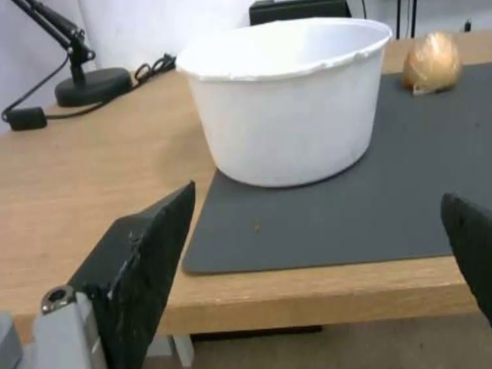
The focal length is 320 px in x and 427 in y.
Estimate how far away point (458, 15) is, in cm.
284.5
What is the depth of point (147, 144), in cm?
45.7
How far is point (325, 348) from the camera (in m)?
1.122
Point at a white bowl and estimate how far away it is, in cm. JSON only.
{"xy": [285, 90], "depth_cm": 26.7}
